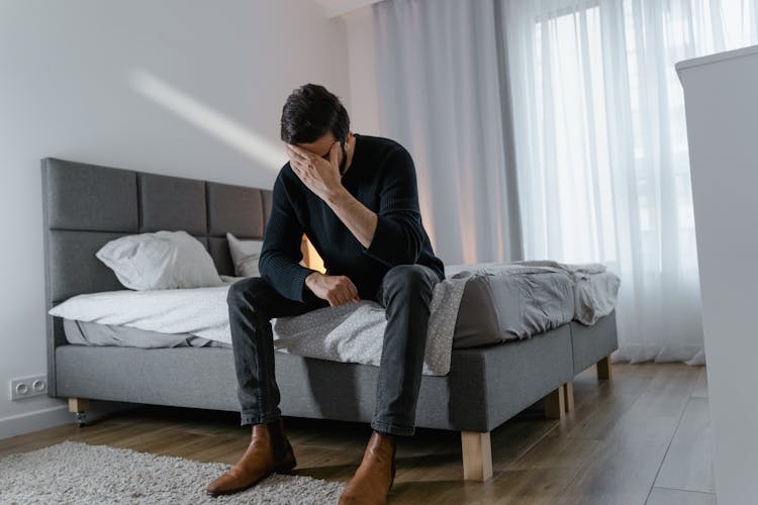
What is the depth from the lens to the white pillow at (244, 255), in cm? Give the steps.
Edges: (244, 238), (244, 277)
Physical size across the view ≈ 20.9 cm
Size in pixels = 277 - 238 = 39 px
Focal length ≈ 610 px
Distance from the camera = focal length · physical size / size in pixels = 610 · 20.9 / 39 = 326.9 cm
